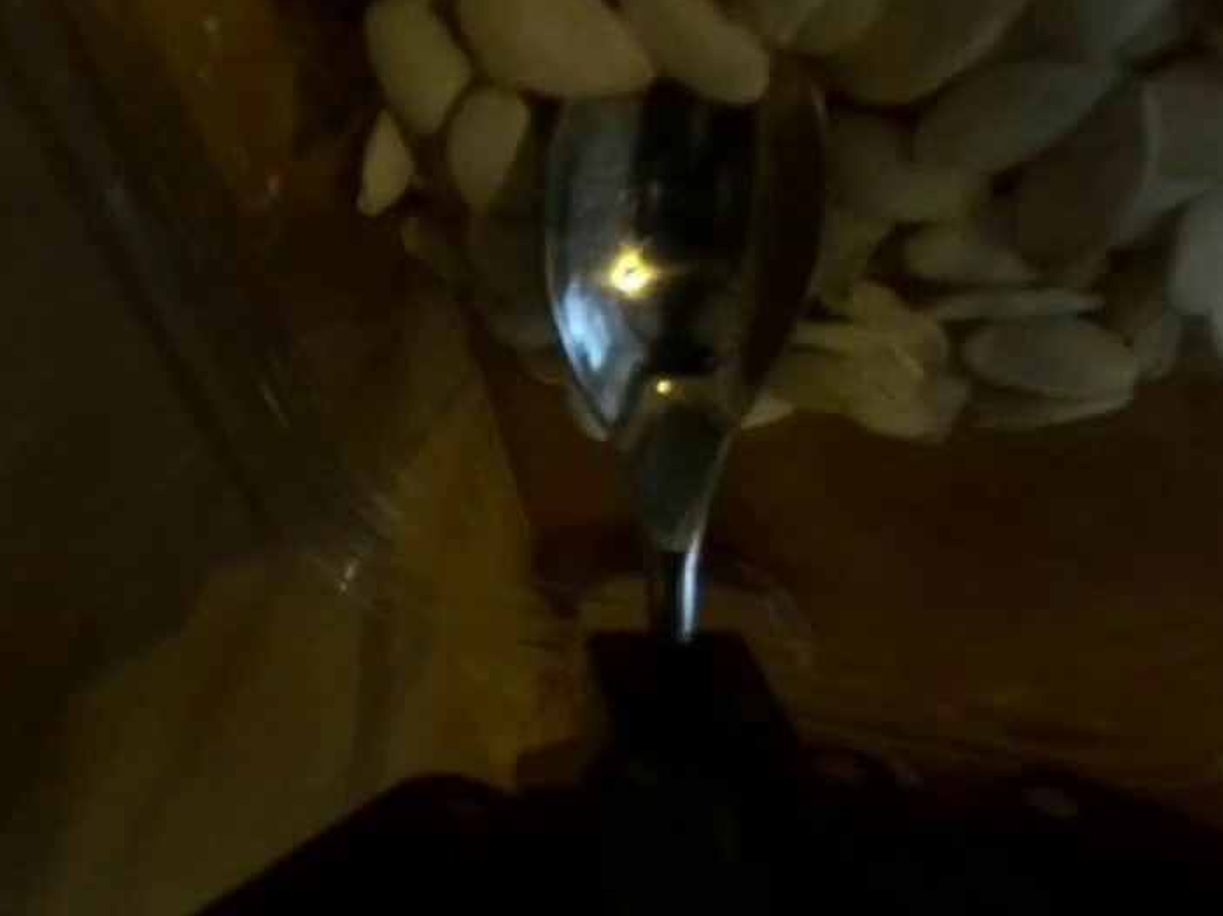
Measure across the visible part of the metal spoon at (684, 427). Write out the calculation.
True span ≈ 6.5 cm
Opposite edges: (684, 86), (684, 627)
Span in pixels = 627 − 86 = 541 px
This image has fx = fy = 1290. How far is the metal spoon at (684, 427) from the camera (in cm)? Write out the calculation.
Distance from the camera = focal length × true span / span in pixels = 1290 × 6.5 / 541 = 15.5 cm
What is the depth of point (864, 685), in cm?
29.2
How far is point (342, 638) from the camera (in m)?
0.223
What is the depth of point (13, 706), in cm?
15.3
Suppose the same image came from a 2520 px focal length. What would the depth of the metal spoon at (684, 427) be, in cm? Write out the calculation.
Distance from the camera = focal length × true span / span in pixels = 2520 × 6.5 / 541 = 30.3 cm
